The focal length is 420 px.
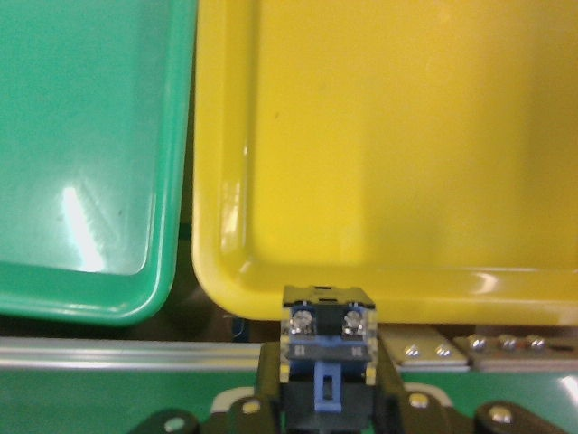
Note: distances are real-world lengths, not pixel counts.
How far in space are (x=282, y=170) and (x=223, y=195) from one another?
43 millimetres

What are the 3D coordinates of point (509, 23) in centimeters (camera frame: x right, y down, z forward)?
(12.6, -11.1, 24.0)

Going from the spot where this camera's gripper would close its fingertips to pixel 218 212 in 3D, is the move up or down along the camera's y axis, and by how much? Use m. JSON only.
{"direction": "up", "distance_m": 0.060}

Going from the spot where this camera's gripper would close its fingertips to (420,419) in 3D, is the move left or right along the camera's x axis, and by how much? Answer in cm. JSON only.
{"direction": "right", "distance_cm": 2.0}

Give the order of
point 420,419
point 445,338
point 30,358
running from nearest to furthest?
1. point 420,419
2. point 30,358
3. point 445,338

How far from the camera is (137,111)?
0.769 feet

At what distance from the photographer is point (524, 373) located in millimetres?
190

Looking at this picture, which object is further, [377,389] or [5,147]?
[5,147]

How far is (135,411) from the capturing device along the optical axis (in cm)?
18.5

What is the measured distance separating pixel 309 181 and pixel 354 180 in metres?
0.03

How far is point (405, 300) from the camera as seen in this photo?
226 mm

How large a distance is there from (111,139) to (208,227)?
0.255 ft

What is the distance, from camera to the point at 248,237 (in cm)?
24.6

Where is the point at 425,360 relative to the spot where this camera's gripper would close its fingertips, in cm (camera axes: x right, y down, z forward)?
(5.0, 0.8, 3.2)

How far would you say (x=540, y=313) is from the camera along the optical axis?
0.747ft

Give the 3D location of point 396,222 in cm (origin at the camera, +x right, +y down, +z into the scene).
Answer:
(6.3, 0.3, 25.0)

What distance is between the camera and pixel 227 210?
8.75 inches

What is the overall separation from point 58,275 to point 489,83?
27.1 centimetres

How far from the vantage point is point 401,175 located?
247mm

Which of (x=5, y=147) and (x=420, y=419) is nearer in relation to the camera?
(x=420, y=419)

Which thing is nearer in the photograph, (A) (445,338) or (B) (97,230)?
(A) (445,338)

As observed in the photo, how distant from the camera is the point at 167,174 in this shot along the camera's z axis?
0.700 feet

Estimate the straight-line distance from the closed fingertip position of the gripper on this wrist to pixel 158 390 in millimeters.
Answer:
76

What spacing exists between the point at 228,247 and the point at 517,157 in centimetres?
17.6

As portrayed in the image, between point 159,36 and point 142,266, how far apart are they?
5.07 inches

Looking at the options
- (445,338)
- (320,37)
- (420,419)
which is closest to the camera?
(420,419)

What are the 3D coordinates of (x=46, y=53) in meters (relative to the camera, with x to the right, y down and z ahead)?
(-0.134, -0.090, 0.229)
